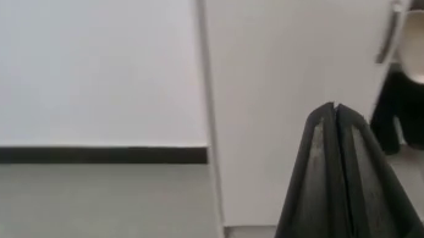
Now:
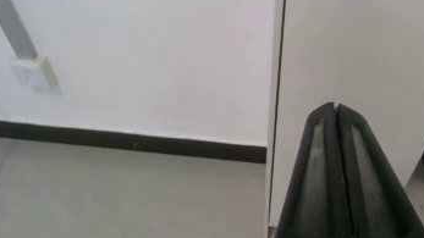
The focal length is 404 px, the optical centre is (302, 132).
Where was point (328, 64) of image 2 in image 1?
[256, 57]
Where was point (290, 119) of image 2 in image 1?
[226, 116]
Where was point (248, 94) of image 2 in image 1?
[190, 95]
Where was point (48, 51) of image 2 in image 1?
out of view
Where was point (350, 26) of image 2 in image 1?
[272, 17]
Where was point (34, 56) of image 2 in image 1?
out of view
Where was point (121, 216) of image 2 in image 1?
[69, 234]
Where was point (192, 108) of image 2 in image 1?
[133, 114]
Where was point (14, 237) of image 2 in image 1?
out of view
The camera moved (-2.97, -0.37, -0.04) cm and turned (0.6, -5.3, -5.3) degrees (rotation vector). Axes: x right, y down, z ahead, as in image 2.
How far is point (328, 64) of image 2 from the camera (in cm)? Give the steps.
In image 1: (256, 57)
Lens distortion: small
With the camera's turn undone = (256, 57) rotated by (-0.6, 5.3, 5.3) degrees = (300, 60)
Shift in x = 300 − 328 = -28 px
Pixels from centre = 300 − 302 = -2 px
Depth = (focal length × move right − pixels from centre × move ahead) ÷ shift = (404 × (-2.97) − (-2) × (-0.04)) ÷ (-28) = (-1199.88 − 0.08) ÷ (-28) = -1199.96 ÷ (-28) = 42.9 cm
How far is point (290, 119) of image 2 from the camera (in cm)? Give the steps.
In image 1: (226, 116)
Lens distortion: small
With the camera's turn undone = (226, 116) rotated by (-0.6, 5.3, 5.3) degrees = (266, 115)
Shift in x = 266 − 290 = -24 px
Pixels from centre = 266 − 302 = -36 px
Depth = (focal length × move right − pixels from centre × move ahead) ÷ shift = (404 × (-2.97) − (-36) × (-0.04)) ÷ (-24) = (-1199.88 − 1.44) ÷ (-24) = -1201.32 ÷ (-24) = 50.1 cm
